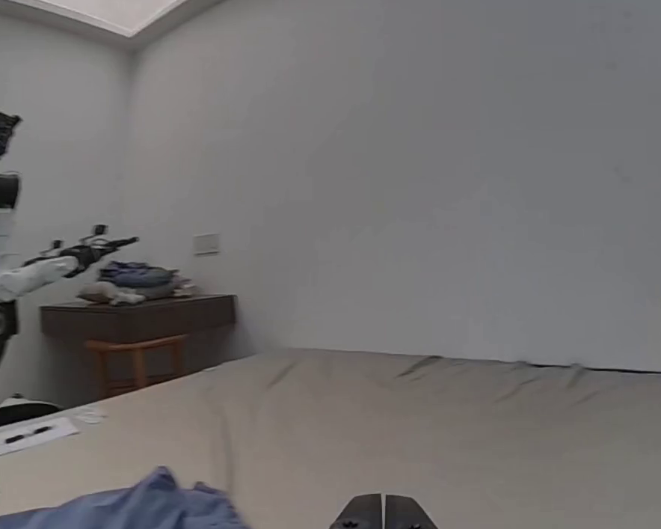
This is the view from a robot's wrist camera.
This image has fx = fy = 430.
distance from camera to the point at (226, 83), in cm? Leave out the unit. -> 202.3
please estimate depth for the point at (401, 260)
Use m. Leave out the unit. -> 1.546
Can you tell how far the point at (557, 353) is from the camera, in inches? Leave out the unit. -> 49.1
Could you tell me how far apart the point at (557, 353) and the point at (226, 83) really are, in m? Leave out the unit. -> 1.926
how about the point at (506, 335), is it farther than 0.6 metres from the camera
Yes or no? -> yes
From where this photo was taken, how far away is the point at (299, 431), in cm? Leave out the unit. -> 85.1
